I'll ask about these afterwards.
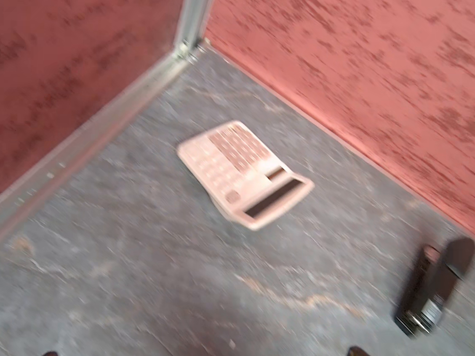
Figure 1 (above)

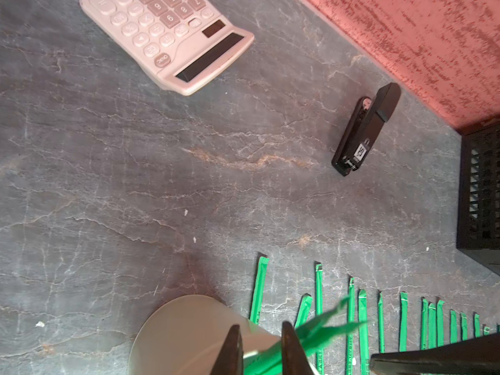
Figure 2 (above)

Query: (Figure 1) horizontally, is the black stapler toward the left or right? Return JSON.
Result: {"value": "right"}
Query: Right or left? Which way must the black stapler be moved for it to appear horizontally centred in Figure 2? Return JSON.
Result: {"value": "left"}
